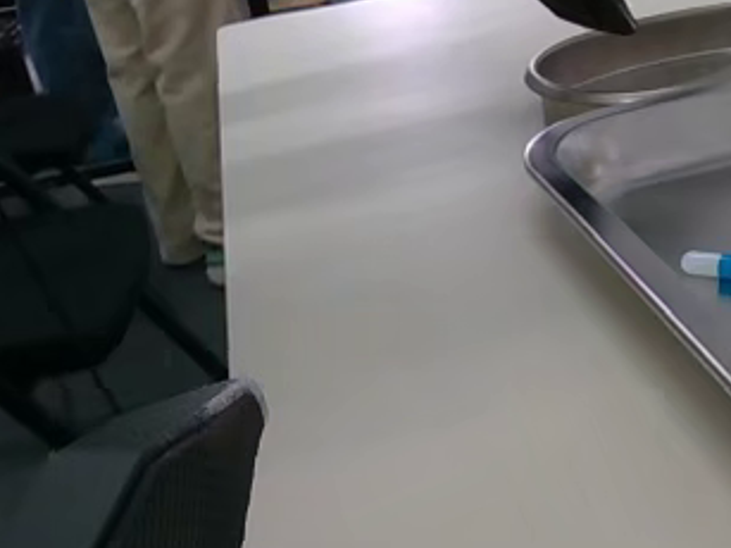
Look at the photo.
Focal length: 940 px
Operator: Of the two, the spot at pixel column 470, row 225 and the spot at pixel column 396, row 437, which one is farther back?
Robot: spot at pixel column 470, row 225
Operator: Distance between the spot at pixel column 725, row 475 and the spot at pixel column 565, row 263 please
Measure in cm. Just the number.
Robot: 12.0
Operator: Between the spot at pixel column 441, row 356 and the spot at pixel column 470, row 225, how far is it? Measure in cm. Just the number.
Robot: 8.8
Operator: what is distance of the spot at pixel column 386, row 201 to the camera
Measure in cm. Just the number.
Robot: 38.7
